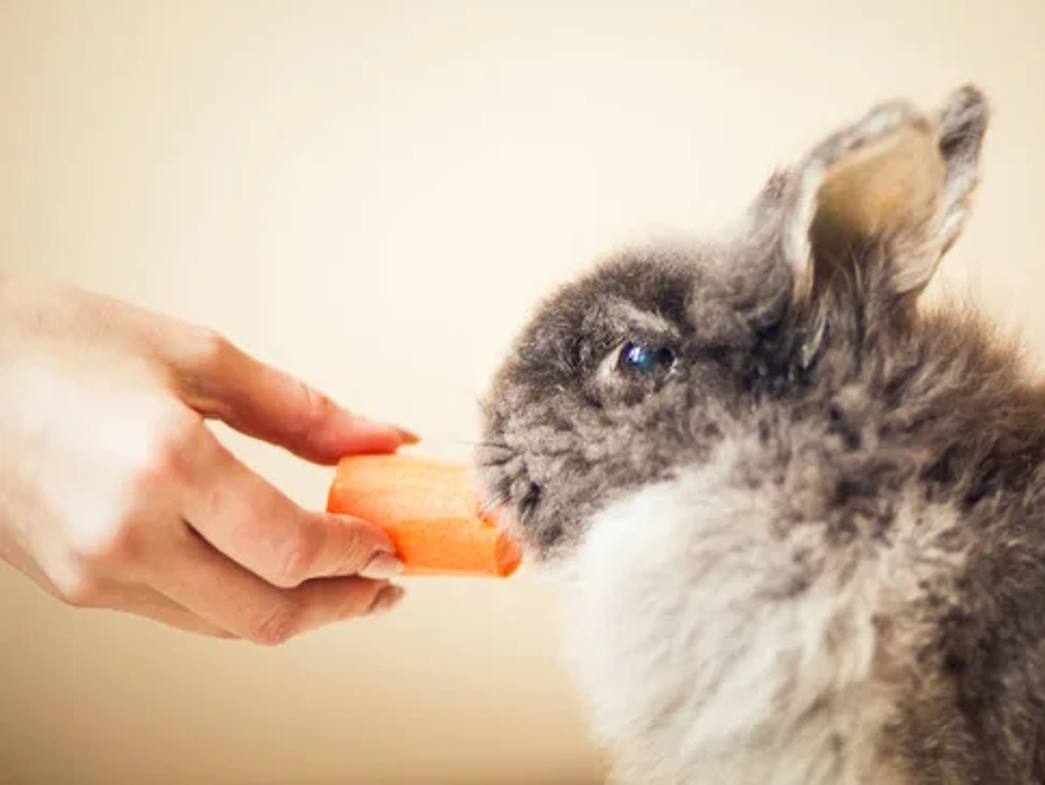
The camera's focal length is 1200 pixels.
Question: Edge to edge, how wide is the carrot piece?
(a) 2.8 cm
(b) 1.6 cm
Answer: a

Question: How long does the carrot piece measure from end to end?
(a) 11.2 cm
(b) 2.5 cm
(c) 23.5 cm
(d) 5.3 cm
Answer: d

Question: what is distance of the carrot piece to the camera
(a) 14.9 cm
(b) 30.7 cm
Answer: b

